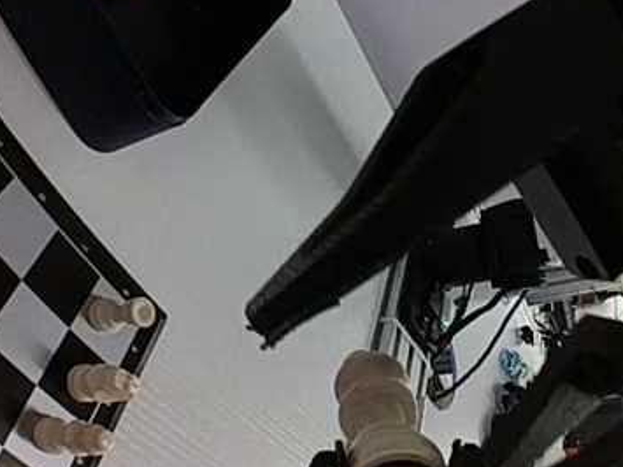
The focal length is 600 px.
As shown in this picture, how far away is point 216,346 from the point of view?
0.356m

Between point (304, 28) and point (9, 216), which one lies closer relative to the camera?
point (9, 216)

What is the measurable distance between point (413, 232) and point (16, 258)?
8.02 inches

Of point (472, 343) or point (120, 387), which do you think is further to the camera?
point (472, 343)

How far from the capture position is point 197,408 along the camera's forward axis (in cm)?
33.1

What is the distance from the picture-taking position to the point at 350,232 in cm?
9.4

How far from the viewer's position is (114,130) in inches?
11.24

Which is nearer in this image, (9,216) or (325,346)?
(9,216)

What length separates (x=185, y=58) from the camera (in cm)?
37.3

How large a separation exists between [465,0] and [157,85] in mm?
387

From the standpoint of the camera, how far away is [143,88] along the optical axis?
26.4cm

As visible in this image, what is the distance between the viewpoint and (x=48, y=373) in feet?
0.786

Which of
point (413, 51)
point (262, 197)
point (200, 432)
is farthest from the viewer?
point (413, 51)

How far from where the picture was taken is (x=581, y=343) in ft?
0.476

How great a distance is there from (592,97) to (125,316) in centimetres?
21.9

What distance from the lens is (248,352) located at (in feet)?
1.248

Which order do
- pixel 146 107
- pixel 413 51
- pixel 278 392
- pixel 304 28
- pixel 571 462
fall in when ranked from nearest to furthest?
1. pixel 571 462
2. pixel 146 107
3. pixel 278 392
4. pixel 304 28
5. pixel 413 51

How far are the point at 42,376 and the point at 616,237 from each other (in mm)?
226

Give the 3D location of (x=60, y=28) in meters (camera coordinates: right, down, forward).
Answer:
(-0.120, -0.091, 0.252)

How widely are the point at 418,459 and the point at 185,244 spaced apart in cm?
27.9

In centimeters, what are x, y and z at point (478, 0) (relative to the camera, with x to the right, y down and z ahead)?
(17.5, -24.7, 58.4)

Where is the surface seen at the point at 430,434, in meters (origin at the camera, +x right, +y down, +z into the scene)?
(0.113, 0.200, 0.561)
